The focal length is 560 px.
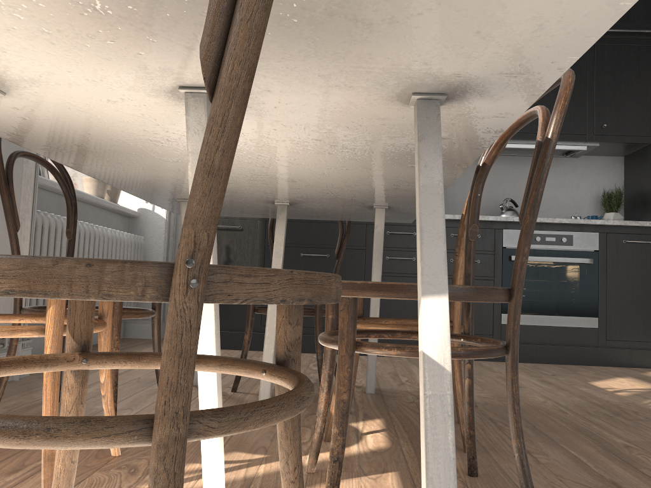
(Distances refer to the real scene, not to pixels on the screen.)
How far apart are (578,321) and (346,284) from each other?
123 inches

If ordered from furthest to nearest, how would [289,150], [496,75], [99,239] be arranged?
[99,239], [289,150], [496,75]

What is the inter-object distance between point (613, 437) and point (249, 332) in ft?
4.43

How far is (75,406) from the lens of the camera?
0.73 metres

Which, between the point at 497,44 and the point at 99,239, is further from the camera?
the point at 99,239

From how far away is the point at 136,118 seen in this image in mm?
1097

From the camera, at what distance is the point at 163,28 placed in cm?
70

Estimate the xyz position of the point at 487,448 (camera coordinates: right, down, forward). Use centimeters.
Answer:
(46, 57, 159)

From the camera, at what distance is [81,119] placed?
1121 mm

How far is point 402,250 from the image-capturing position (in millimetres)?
3739

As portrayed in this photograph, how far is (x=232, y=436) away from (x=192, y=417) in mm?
1277

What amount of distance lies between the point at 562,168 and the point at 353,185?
3.18m

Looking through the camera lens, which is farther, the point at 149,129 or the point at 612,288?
the point at 612,288

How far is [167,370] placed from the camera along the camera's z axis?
0.38 metres

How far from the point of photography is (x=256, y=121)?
1082 millimetres

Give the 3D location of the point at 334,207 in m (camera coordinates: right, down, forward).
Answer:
(0.04, -0.16, 2.20)

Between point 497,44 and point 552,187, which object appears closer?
point 497,44

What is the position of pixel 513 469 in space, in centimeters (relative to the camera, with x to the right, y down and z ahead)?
(47, 55, 141)

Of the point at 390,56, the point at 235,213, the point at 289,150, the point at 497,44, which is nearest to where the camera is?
the point at 497,44

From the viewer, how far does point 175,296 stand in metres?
0.39

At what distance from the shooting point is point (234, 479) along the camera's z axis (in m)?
1.26

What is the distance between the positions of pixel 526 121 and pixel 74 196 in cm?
156

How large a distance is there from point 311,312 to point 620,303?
2.42 meters
